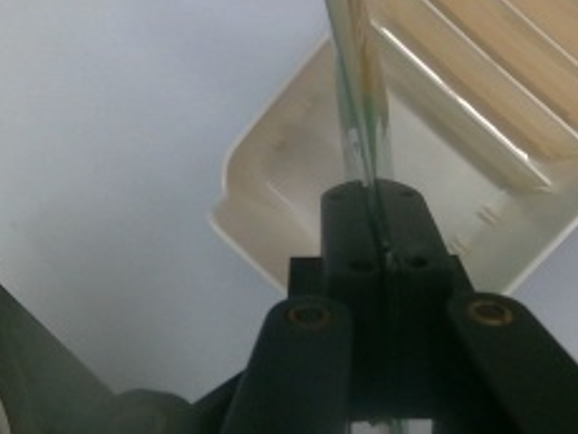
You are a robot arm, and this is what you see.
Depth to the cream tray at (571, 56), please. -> ~265 mm
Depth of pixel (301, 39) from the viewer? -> ~325 mm
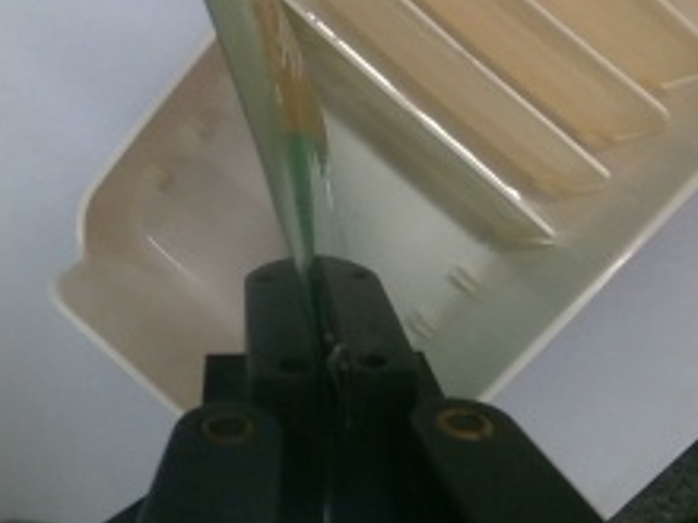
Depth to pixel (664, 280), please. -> ~300 mm
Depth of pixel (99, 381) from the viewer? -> ~299 mm
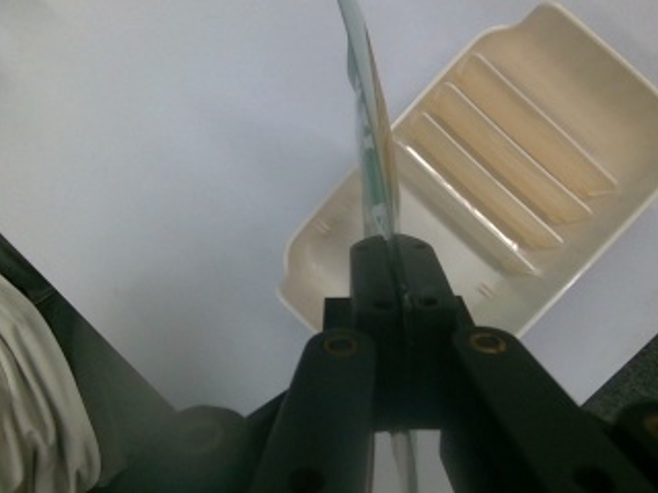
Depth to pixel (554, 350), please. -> ~338 mm
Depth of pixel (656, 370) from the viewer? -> ~938 mm
